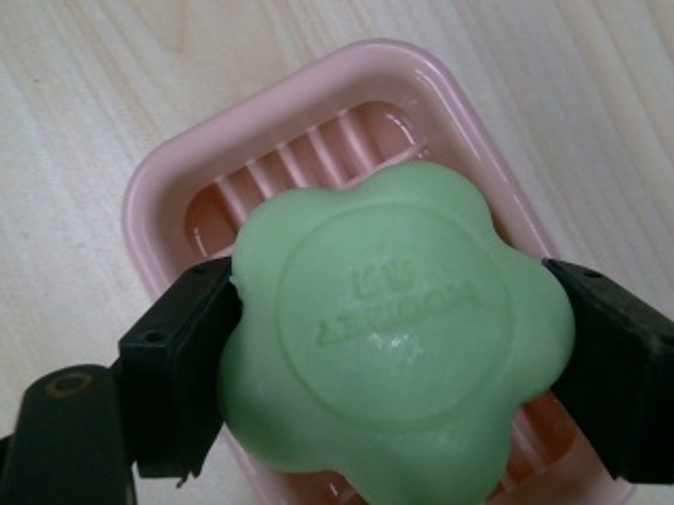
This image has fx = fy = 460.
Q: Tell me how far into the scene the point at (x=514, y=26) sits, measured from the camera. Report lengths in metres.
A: 0.138 metres
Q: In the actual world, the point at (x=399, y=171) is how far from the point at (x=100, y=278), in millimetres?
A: 101 millimetres
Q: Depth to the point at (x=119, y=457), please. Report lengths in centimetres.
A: 5.1 centimetres
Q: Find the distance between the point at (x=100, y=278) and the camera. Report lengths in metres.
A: 0.136 metres
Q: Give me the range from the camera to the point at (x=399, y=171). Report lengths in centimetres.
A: 7.9 centimetres
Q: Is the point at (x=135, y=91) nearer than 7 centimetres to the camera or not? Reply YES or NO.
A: NO
